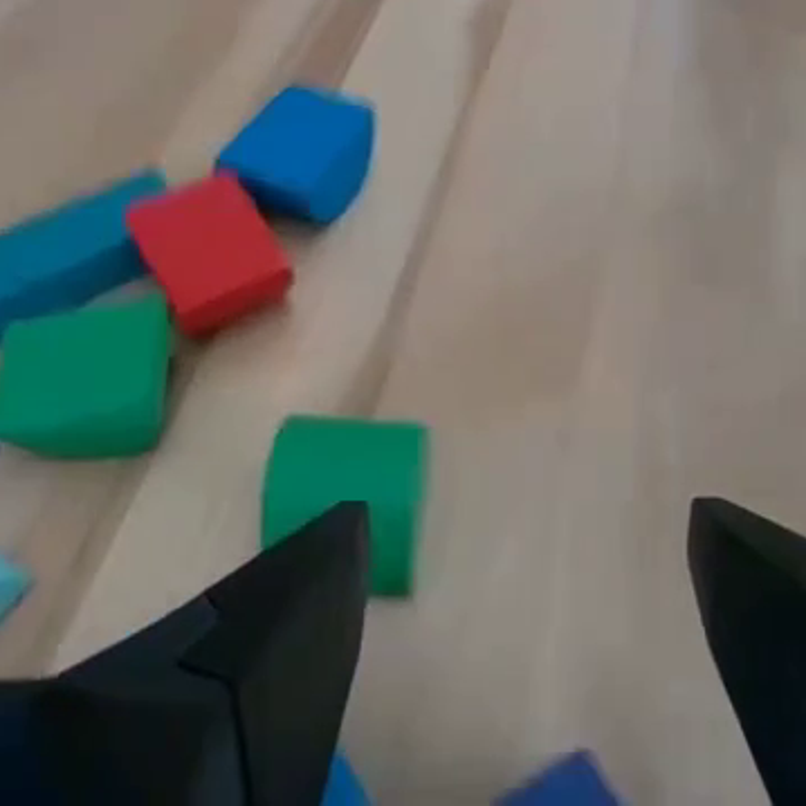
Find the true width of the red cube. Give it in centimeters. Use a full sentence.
The red cube measures 3.0 centimeters across.

